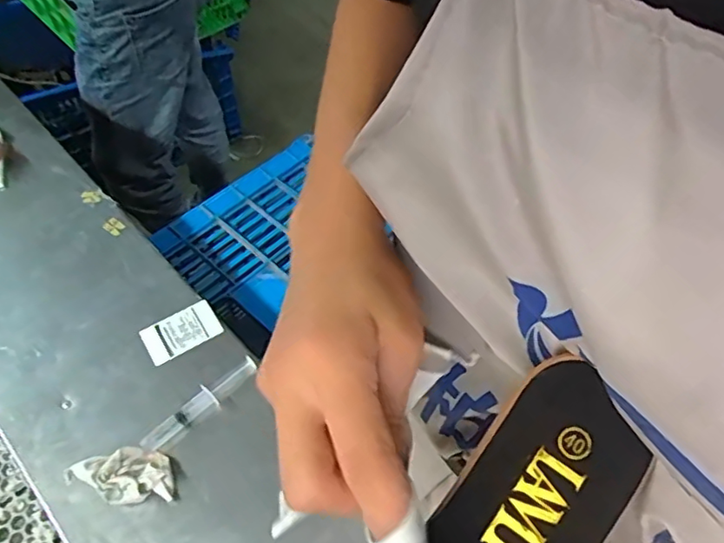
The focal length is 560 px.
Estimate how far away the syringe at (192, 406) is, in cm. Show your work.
Edges: (148, 452), (252, 360)
Physical size ≈ 14.2 cm
Size in the image = √((252 − 148)² + (452 − 360)²) = 139 px
Depth = focal length × physical size / size in the image = 560 × 14.2 / 139 = 57.2 cm
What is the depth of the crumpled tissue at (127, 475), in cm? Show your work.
Edges: (65, 480), (173, 471)
Physical size ≈ 10.2 cm
Size in the image = √((173 − 65)² + (480 − 471)²) = 108 px
Depth = focal length × physical size / size in the image = 560 × 10.2 / 108 = 52.9 cm
